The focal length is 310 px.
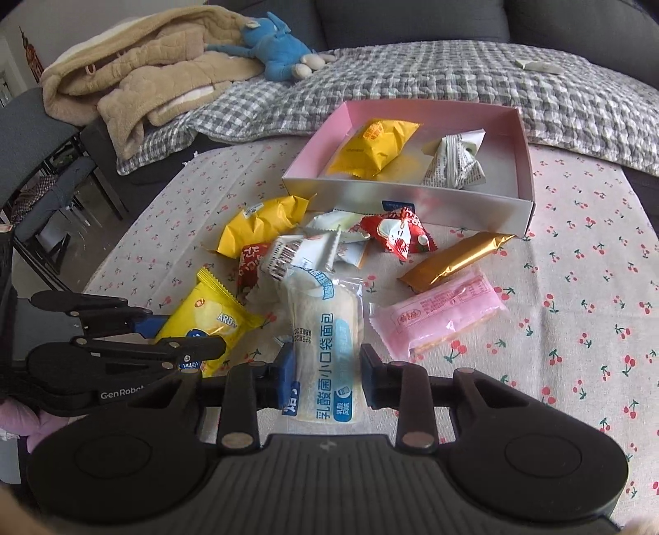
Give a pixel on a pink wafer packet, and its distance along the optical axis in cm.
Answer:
(440, 317), 18.9 cm

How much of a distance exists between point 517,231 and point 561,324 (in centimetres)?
9.5

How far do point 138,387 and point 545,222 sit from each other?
350mm

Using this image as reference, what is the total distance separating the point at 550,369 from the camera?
0.165m

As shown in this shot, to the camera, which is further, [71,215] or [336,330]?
[71,215]

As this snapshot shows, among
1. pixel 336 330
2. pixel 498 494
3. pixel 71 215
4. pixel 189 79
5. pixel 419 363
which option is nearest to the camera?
pixel 498 494

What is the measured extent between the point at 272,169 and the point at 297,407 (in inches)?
15.44

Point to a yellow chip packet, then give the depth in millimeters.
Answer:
(206,317), 213 millimeters

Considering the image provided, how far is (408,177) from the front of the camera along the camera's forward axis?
323 mm

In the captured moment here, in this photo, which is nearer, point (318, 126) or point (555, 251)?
point (555, 251)

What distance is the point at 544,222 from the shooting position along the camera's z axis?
0.244m

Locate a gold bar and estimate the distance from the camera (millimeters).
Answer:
(453, 259), 221 millimeters

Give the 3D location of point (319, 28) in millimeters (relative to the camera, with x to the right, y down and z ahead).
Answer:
(-22, -791, 720)

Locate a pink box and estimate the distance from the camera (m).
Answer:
(412, 201), 0.265 m

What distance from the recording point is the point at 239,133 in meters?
0.534

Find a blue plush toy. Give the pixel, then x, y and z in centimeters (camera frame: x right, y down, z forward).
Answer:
[280,45], at (-12.3, -62.0, 62.9)

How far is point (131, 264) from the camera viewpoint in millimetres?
391

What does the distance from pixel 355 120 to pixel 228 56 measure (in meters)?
0.656

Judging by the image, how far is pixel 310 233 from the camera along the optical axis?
0.841ft

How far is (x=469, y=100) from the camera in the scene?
1.130 ft

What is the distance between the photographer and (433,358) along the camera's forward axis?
0.198 metres

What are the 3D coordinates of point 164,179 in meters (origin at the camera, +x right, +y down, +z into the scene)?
(-0.458, -0.285, 0.747)
